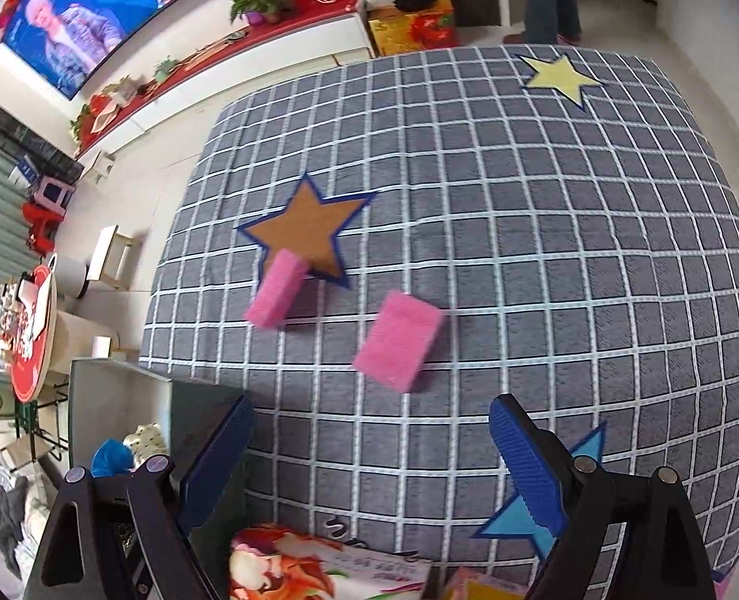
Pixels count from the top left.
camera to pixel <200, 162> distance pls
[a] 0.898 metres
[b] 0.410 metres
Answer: [b]
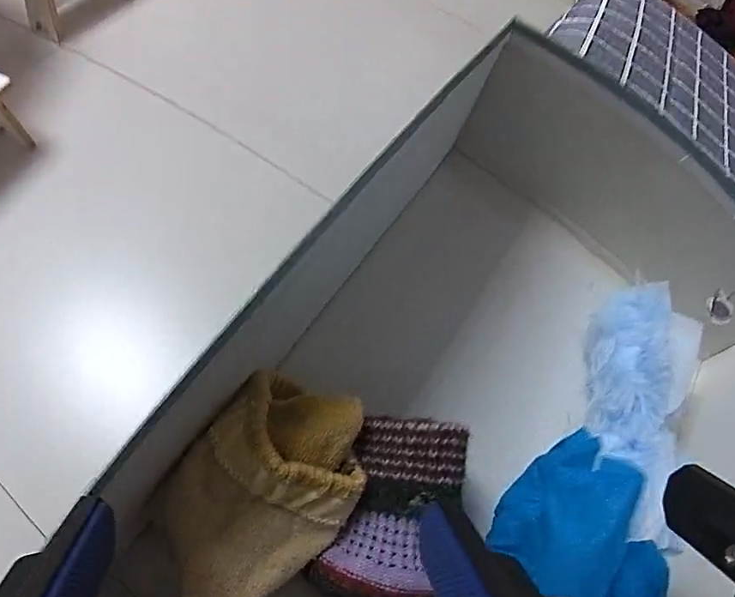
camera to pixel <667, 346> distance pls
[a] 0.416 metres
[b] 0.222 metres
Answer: [b]
